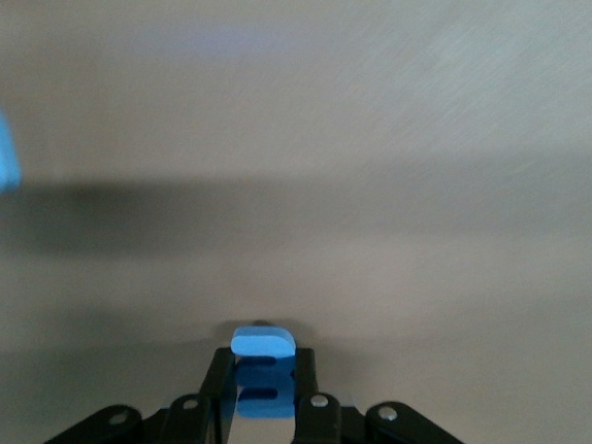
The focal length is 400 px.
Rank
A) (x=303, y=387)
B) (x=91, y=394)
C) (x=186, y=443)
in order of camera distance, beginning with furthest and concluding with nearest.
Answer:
1. (x=91, y=394)
2. (x=303, y=387)
3. (x=186, y=443)

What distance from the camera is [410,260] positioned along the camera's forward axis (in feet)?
0.520

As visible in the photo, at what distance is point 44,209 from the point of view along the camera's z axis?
15.9 cm

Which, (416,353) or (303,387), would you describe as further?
(416,353)

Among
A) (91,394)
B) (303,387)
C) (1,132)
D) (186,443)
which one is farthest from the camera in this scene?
(91,394)

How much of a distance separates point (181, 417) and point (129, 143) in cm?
10.0

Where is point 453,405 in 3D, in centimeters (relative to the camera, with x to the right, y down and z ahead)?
(6.8, 7.9, 17.2)

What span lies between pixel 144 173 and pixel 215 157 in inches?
1.13

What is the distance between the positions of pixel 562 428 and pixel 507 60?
0.509ft

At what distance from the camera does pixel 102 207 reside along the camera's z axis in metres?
0.158

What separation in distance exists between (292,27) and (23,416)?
0.206 metres

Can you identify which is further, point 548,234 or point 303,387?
point 548,234

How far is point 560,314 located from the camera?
0.530ft

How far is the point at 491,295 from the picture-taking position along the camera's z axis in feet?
0.527

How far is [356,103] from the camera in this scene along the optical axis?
0.147 m

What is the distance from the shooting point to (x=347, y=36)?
0.142 meters

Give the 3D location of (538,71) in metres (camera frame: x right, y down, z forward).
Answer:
(0.087, -0.054, 0.143)

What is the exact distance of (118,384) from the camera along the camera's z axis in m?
0.175

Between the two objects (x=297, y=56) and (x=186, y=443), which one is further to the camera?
(x=297, y=56)

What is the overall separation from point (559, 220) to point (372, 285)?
76mm

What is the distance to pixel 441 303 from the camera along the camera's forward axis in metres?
0.162

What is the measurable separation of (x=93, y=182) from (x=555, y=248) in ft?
0.601

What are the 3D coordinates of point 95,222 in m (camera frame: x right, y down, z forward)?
(-0.081, 0.000, 0.159)
